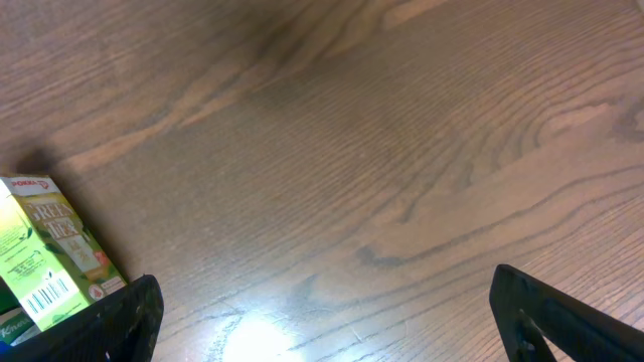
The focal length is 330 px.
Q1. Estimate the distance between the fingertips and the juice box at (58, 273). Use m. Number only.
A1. 0.238

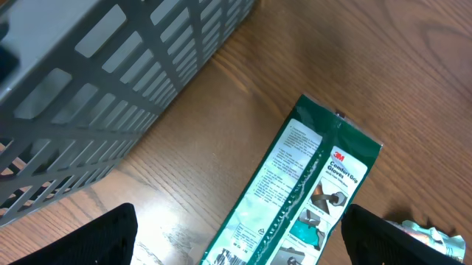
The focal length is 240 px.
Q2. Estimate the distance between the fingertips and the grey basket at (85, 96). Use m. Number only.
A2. 0.100

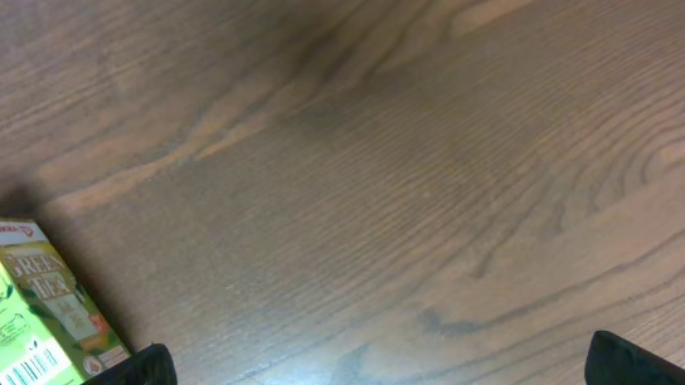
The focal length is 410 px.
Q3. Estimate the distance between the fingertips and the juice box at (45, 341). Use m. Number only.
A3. 0.238

